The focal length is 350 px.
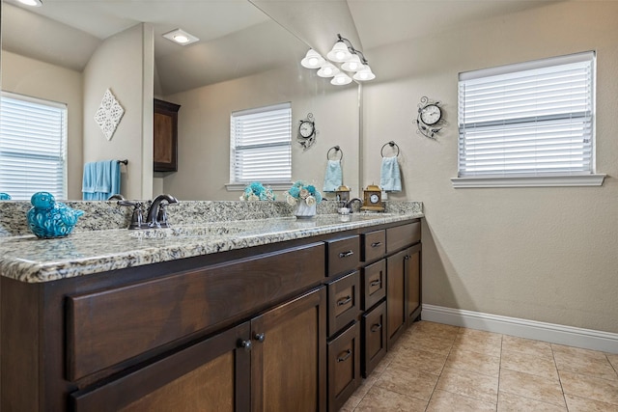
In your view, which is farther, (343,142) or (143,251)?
(343,142)

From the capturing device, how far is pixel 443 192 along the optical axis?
2793 millimetres

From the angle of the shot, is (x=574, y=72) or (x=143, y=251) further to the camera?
(x=574, y=72)

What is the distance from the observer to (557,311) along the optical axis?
2.45 meters

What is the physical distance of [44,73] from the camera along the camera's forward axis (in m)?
1.13

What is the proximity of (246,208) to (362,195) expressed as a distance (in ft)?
4.69

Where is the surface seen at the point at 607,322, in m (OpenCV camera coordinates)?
(1.97, 0.77, 2.31)

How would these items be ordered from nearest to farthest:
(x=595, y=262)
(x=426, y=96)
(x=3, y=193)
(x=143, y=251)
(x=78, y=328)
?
1. (x=78, y=328)
2. (x=143, y=251)
3. (x=3, y=193)
4. (x=595, y=262)
5. (x=426, y=96)

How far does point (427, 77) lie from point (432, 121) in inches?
14.5

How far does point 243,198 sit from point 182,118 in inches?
21.2

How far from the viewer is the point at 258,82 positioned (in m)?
2.11

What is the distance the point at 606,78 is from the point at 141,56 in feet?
9.00

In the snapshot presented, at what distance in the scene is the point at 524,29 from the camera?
2.51m

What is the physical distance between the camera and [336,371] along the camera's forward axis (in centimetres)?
152

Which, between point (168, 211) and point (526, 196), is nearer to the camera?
point (168, 211)

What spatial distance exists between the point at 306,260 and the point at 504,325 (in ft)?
6.77

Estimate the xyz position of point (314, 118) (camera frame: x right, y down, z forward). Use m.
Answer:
(0.04, -0.67, 2.67)

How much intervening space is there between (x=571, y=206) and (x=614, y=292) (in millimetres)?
614

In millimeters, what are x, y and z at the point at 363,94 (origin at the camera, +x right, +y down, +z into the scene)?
(485, -996, 3129)

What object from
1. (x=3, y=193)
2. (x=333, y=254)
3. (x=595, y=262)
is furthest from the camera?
(x=595, y=262)

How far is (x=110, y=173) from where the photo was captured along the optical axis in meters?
1.32

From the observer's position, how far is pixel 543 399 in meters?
1.73

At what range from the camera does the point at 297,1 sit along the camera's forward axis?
8.19 feet
